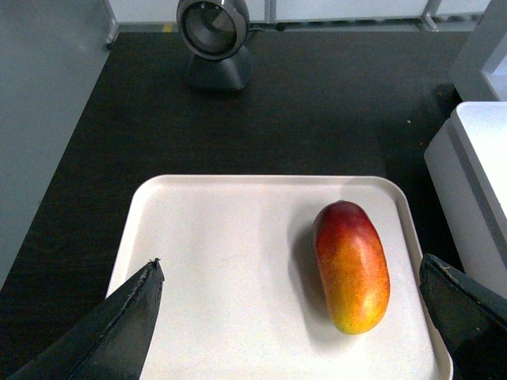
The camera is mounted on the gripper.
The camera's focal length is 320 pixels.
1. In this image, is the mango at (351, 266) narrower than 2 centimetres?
no
